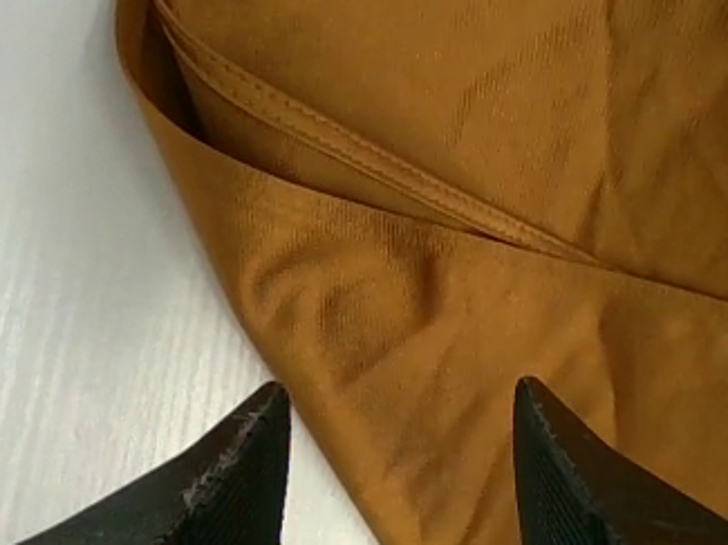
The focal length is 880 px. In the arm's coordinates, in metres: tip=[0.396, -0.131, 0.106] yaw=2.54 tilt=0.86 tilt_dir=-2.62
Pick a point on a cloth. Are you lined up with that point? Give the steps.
Cloth: pixel (527, 81)
Going straight down, the gripper lands at: (251, 321)
Error right in the image ≈ 0.088 m
Error up in the image ≈ 0.063 m
Image right, in the arm's axes = (cos(yaw), sin(yaw)) = (cos(2.54), sin(2.54)) = (-0.824, 0.566)
Image up, in the arm's axes = (-sin(yaw), cos(yaw)) = (-0.566, -0.824)
Move = error right × image right + error up × image up = 0.088 × (-0.824, 0.566) + 0.063 × (-0.566, -0.824) = (-0.108, -0.002) m
Goal = tip + move = (0.396, -0.131) + (-0.108, -0.002) = (0.288, -0.133) m
Length of the move = √((-0.108)² + (-0.002)²) = 0.108 m
Lined up (within 0.02 m)? 0.108 ≥ 0.02, so no
